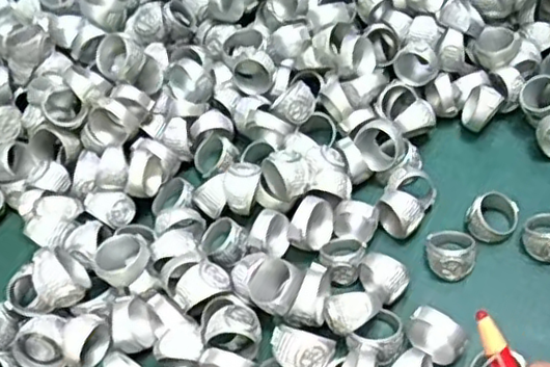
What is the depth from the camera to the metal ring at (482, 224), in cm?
34.4
